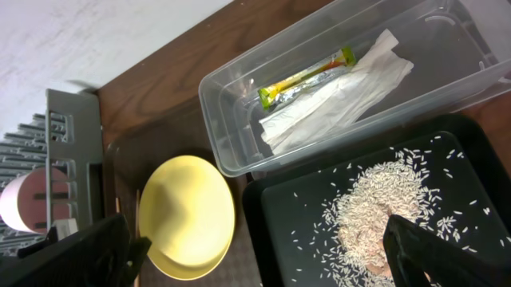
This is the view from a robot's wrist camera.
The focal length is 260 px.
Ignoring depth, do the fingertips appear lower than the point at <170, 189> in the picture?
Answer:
Yes.
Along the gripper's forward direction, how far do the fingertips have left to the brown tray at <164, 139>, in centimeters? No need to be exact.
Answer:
The brown tray at <164, 139>: 35 centimeters.
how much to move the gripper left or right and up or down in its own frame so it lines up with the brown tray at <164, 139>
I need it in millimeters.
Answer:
The sideways and vertical offset from the gripper's axis to the brown tray at <164, 139> is 163 millimeters left and 118 millimeters down.
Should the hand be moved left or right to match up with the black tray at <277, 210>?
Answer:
Looks like right.
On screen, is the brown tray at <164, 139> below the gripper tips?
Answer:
No.
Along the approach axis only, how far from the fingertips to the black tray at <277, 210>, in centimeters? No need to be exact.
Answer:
22 centimeters in the pointing direction.
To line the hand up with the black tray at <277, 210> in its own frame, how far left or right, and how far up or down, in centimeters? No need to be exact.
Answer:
In the end effector's frame, pointing the fingers straight at the black tray at <277, 210> calls for a shift of 3 centimeters right and 16 centimeters down.
